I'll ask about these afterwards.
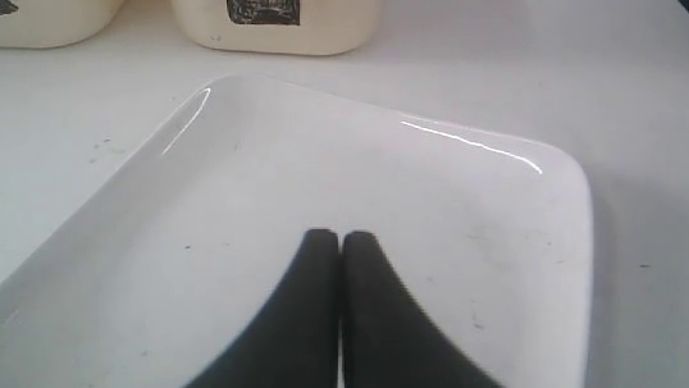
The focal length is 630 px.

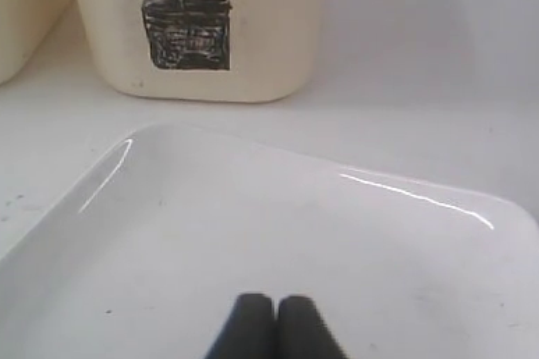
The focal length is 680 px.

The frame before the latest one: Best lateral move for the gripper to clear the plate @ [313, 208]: right.
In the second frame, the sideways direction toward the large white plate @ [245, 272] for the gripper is left.
